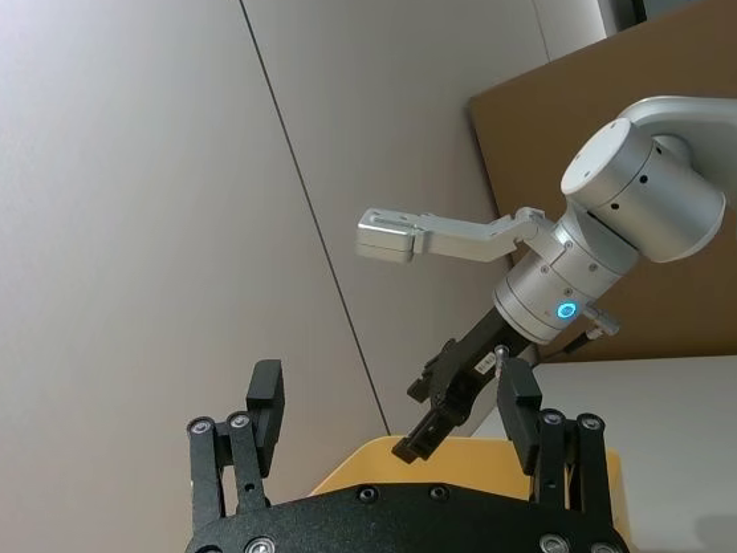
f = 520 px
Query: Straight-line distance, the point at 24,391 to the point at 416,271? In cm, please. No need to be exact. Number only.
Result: 51
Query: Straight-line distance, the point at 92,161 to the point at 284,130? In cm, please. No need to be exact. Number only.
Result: 23
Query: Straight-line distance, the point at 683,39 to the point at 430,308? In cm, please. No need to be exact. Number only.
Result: 52
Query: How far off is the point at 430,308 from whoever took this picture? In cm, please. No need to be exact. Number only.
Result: 78
